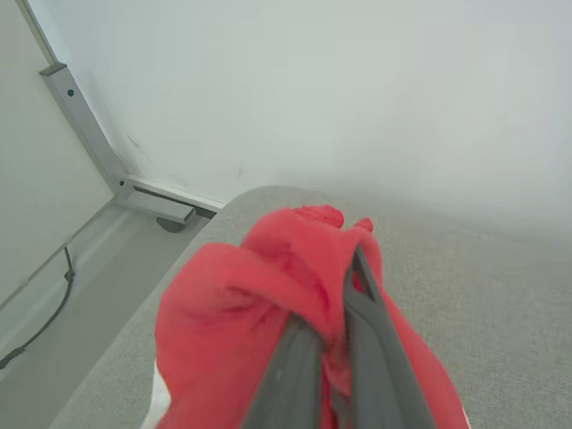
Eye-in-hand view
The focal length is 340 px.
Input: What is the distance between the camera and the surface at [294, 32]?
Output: 42.5 cm.
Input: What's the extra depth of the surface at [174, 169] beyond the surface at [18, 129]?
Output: 18.1 cm.
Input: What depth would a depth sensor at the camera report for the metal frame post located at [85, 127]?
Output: 67.3 cm.
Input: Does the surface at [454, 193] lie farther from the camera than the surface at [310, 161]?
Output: No.
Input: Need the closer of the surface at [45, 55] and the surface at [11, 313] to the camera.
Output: The surface at [45, 55].
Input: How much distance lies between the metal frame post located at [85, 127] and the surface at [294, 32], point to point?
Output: 46.6 cm.
